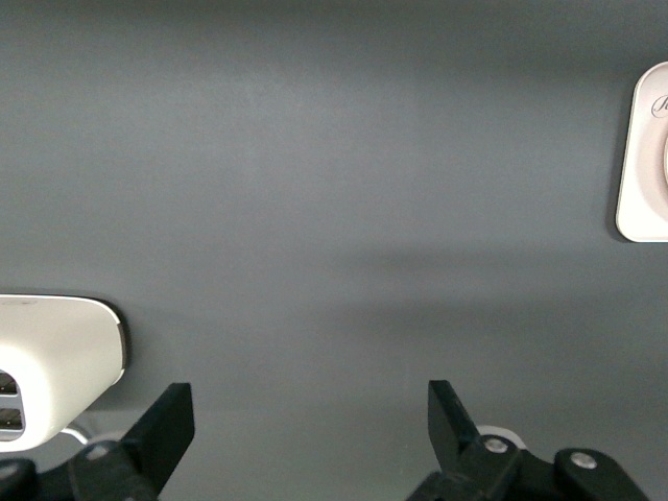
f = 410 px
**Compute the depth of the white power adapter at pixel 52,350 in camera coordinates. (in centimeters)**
44.5cm

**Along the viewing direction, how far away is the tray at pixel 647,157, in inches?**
20.3in

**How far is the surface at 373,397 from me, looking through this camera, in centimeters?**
59.4cm

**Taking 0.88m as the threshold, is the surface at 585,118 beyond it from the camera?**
no

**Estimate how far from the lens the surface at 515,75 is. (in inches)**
19.7in

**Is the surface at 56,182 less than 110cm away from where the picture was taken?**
yes

